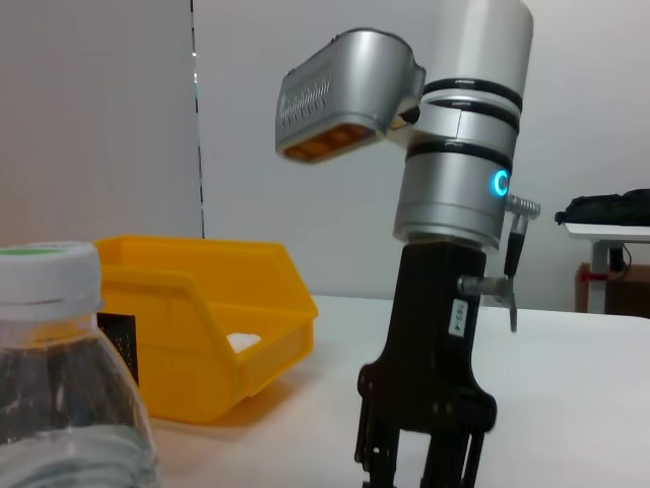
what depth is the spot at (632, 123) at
2500 millimetres
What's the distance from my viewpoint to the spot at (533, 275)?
2696 millimetres
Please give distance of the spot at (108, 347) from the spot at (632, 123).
2708 millimetres
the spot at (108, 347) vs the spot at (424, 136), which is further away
The spot at (424, 136)
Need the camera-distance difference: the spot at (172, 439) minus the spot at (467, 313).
137 millimetres
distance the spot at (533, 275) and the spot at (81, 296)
2709 millimetres
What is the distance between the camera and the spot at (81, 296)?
182 millimetres
